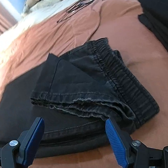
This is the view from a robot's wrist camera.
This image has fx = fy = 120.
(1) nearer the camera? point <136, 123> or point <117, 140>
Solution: Point <117, 140>
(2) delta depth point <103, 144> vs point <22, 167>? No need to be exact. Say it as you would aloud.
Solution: Ten centimetres
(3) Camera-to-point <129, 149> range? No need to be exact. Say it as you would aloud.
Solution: Seven centimetres
